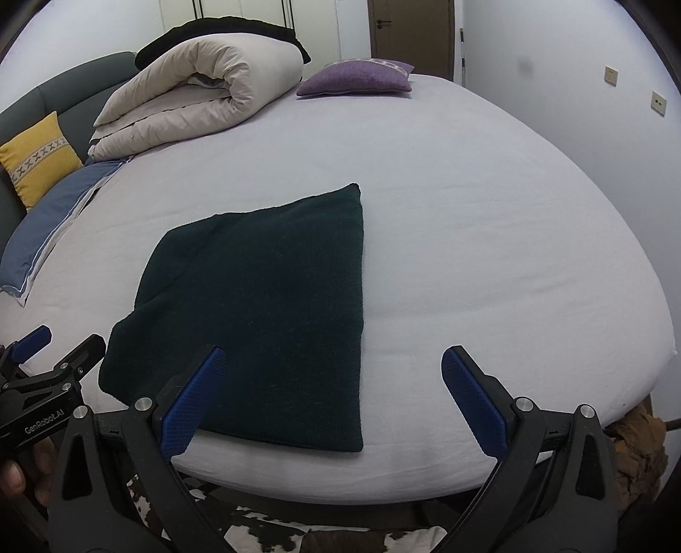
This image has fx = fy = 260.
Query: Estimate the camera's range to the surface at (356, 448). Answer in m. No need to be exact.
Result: ~0.15 metres
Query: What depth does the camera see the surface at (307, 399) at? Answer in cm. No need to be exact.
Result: ~17 centimetres
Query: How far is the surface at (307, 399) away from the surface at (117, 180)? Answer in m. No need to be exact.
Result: ~0.93 metres
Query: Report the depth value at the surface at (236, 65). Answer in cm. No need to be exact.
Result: ~53 centimetres
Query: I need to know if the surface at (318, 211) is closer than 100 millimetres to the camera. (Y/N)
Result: N
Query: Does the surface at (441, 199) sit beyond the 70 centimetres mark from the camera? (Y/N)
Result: N
